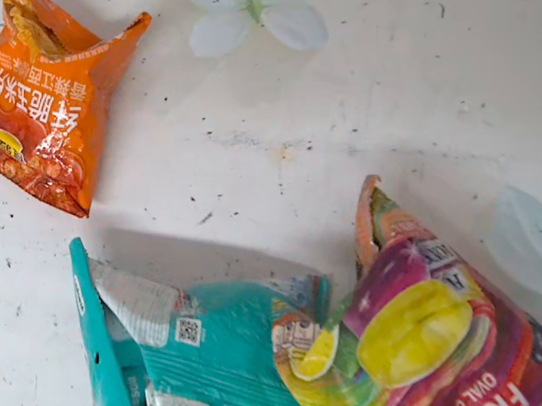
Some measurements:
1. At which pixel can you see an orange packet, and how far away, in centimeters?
<47, 111>, 30.4 centimeters
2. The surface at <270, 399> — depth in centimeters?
28.0
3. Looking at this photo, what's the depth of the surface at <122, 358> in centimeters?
27.4
